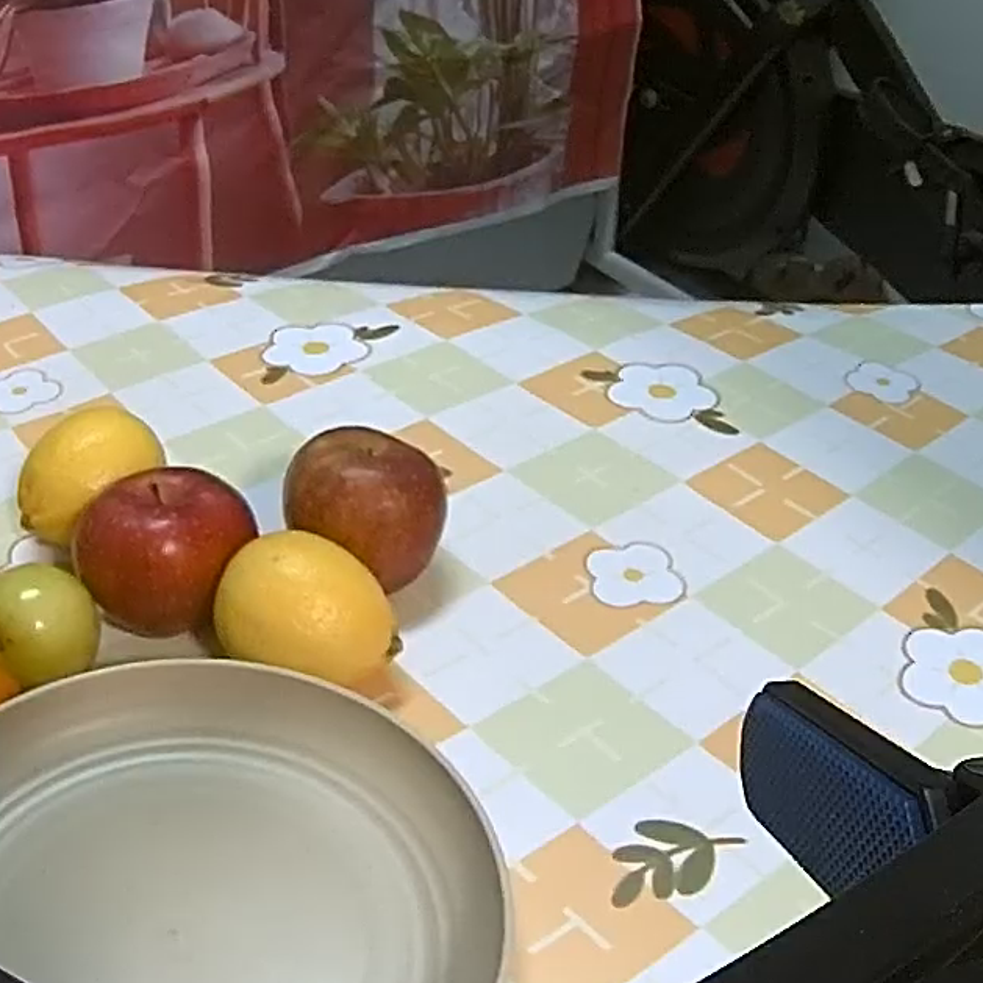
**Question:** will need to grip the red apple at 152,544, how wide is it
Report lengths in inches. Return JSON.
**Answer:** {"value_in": 2.2}

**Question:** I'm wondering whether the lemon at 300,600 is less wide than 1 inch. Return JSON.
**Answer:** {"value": false}

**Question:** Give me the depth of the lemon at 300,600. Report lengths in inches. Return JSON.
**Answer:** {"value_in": 15.1}

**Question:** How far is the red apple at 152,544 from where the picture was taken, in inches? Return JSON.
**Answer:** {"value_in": 15.9}

